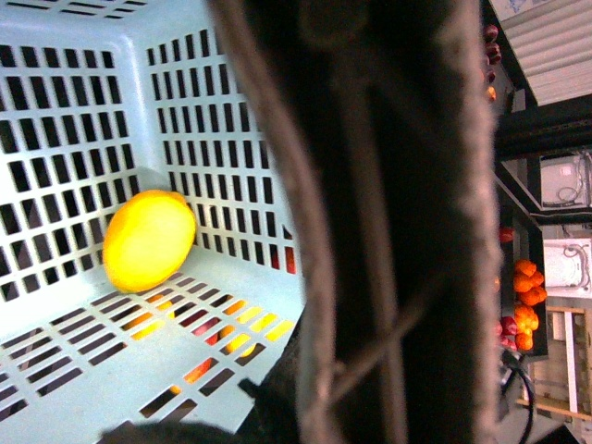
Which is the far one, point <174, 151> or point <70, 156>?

point <174, 151>

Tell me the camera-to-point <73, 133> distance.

26.2 cm

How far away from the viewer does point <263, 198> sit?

27.7 cm

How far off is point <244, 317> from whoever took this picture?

27.3 cm

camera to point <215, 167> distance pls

29.0 cm

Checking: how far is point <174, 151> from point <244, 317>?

14.7 cm

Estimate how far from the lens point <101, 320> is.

27.5 cm

